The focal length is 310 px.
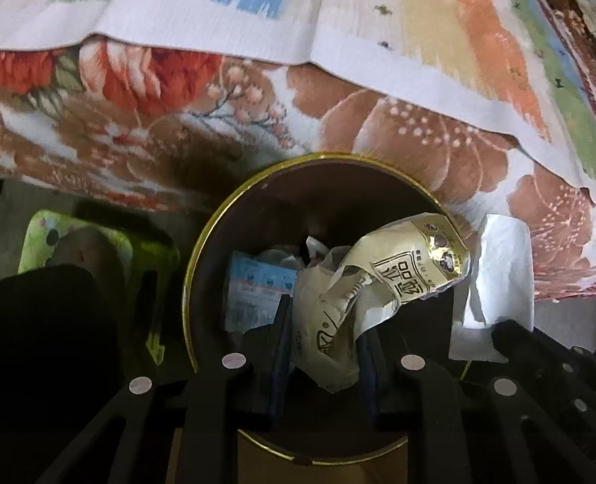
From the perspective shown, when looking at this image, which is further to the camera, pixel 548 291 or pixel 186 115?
pixel 548 291

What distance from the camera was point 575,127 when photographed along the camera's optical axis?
0.921 ft

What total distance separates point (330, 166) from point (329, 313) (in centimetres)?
15.4

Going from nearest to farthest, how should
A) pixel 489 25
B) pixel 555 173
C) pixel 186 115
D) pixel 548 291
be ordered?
1. pixel 186 115
2. pixel 555 173
3. pixel 489 25
4. pixel 548 291

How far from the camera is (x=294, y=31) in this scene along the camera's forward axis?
6.98 inches

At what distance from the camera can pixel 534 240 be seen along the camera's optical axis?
0.939 ft

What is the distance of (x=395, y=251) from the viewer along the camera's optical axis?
0.110m

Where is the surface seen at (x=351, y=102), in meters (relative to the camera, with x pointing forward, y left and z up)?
(0.193, -0.035, 0.095)

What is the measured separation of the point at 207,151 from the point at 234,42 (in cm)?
9.3

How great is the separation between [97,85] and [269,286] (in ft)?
0.835

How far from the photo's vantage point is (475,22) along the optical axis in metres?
0.252

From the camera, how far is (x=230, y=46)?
0.548 ft

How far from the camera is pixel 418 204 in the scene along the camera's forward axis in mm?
256

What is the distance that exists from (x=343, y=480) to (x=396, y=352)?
10.70 inches

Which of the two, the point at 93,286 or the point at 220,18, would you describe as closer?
the point at 220,18

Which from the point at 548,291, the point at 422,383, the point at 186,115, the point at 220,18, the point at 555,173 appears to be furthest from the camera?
the point at 548,291

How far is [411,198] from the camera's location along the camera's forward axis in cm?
25.4

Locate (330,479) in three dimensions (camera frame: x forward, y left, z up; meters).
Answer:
(0.243, -0.027, -0.242)

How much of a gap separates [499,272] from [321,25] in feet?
0.647

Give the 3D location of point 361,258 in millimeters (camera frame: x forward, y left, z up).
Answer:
(110, -23, -6)

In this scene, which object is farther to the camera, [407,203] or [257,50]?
[407,203]

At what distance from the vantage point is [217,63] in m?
0.171

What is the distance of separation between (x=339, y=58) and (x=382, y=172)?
96mm
